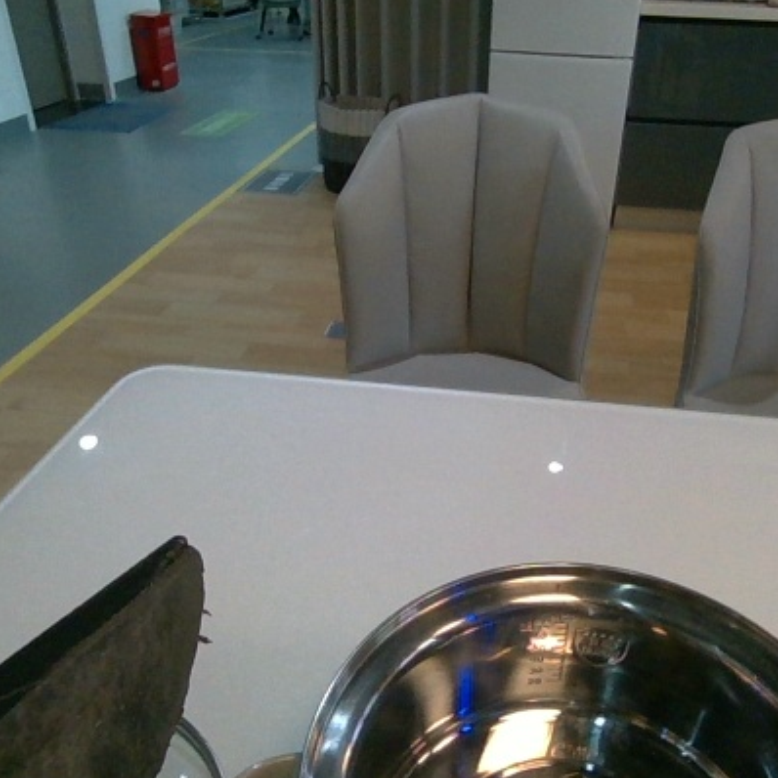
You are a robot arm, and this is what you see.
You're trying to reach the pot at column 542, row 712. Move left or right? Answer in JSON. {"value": "right"}
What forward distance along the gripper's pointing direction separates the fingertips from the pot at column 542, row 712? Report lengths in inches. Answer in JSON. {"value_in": 7.5}
